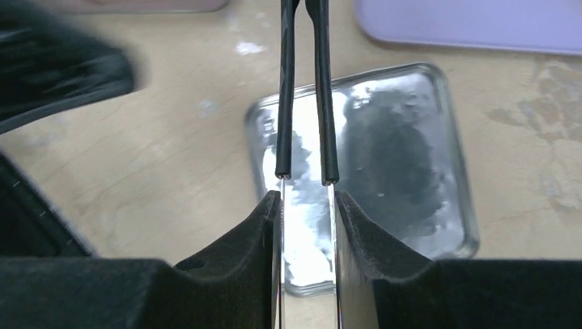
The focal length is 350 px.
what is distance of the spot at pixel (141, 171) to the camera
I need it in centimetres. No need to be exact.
35cm
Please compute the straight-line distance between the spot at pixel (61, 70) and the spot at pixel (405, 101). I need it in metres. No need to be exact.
0.28m
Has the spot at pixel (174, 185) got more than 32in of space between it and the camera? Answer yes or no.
No
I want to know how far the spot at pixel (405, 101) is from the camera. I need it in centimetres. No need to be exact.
32cm
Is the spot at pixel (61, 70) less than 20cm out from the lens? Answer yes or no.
Yes
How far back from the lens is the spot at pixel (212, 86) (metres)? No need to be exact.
0.34m
